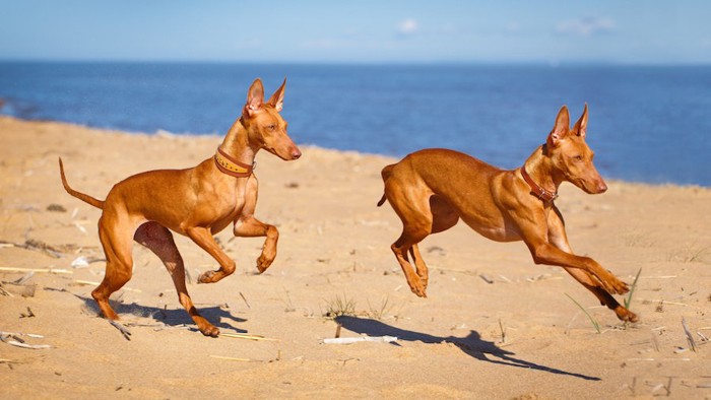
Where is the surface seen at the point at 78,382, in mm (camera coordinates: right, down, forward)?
(-1781, 1173, 5262)

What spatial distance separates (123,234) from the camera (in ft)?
21.4

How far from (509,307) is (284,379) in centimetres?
303

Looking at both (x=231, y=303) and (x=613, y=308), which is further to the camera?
(x=231, y=303)

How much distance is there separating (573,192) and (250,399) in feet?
37.0

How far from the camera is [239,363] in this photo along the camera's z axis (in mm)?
5980

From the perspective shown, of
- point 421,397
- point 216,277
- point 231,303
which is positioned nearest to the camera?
point 421,397

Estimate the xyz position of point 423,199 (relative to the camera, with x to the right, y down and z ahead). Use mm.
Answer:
(563, -4, 6812)

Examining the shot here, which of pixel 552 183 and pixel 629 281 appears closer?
pixel 552 183

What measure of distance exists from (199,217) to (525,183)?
8.18 feet

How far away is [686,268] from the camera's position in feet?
27.6

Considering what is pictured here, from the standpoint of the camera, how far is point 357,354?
6379 millimetres

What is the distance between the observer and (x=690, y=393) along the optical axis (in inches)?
202

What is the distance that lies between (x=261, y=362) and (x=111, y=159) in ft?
41.9

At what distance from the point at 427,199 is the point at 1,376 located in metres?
3.47

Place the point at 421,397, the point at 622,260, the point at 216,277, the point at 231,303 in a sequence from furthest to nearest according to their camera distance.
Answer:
1. the point at 622,260
2. the point at 231,303
3. the point at 216,277
4. the point at 421,397

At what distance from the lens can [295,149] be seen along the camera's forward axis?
621 cm

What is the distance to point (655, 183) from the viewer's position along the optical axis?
64.2ft

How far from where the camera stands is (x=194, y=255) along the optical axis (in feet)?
31.0

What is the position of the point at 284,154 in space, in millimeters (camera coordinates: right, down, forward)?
(-534, -342, 6188)

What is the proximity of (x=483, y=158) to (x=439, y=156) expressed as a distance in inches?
806

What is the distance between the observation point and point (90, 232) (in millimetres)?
10352

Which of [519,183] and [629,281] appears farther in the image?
[629,281]
